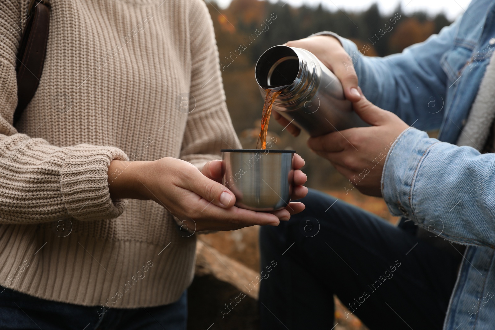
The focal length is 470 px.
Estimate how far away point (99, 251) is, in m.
0.603
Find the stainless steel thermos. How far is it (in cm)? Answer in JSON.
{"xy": [306, 91], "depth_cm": 56.2}
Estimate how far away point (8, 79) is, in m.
0.541
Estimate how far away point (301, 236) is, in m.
0.724
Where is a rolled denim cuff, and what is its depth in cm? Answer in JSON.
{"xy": [404, 170], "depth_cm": 57.8}
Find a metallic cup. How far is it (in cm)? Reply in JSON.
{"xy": [259, 177], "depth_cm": 47.7}
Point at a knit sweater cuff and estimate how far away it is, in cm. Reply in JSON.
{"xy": [90, 182], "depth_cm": 50.9}
